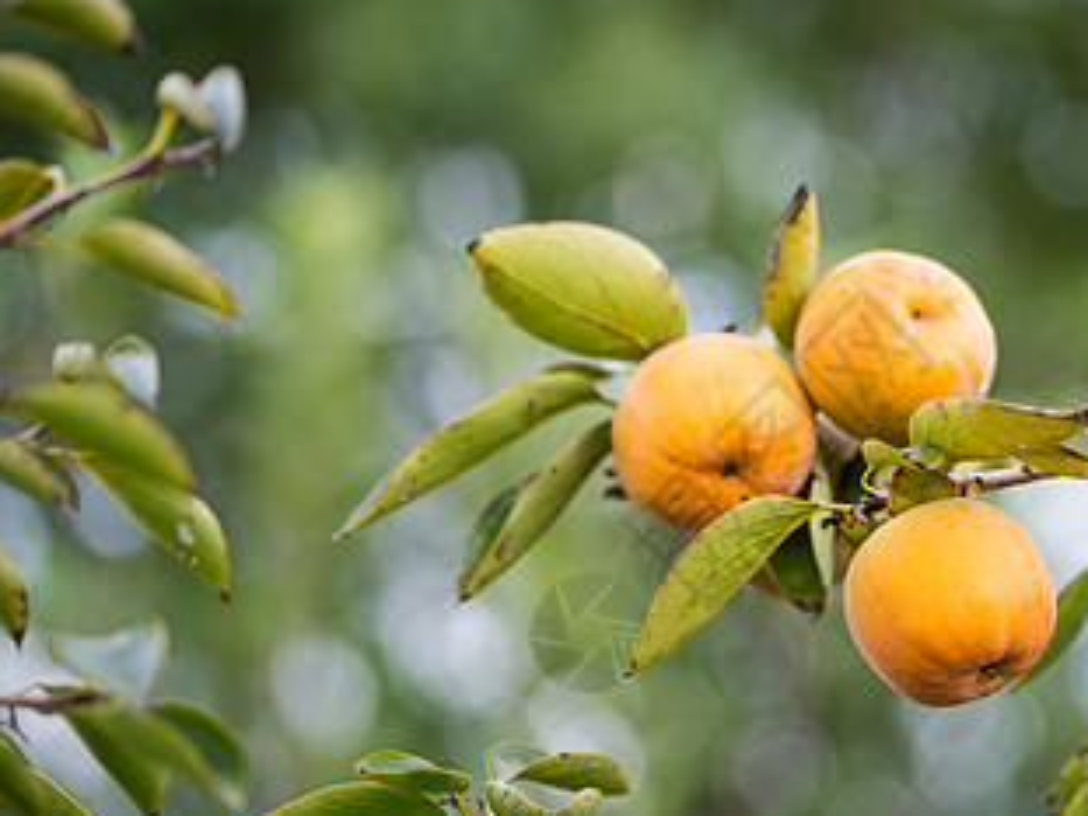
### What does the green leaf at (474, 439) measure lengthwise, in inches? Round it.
4 inches

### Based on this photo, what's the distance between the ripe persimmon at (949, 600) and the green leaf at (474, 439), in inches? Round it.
7 inches

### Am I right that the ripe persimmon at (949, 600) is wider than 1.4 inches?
Yes

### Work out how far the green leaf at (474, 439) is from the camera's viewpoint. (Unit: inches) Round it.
28 inches

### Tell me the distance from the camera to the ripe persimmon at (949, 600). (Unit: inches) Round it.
24 inches

